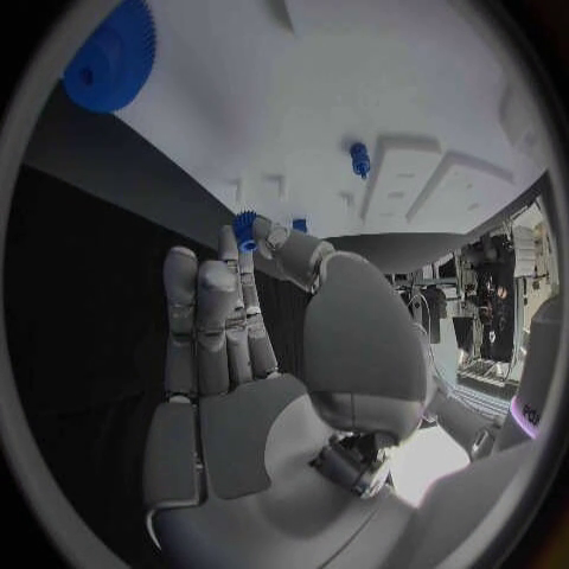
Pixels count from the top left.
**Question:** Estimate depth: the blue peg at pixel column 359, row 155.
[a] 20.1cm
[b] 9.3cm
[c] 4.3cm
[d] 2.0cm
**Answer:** b

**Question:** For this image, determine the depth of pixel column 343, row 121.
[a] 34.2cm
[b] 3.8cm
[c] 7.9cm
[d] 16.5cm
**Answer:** c

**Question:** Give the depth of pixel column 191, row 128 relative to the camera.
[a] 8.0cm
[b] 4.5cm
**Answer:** a

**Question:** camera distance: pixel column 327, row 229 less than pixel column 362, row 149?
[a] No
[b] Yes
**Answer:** a

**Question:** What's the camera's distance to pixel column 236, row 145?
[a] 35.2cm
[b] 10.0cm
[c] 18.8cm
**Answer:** b

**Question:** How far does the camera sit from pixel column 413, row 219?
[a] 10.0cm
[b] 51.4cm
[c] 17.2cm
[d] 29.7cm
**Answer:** c

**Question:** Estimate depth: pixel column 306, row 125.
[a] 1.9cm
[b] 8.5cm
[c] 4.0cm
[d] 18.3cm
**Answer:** b

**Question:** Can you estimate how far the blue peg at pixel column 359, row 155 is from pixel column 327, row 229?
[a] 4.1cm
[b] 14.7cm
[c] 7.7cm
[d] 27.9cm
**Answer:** b

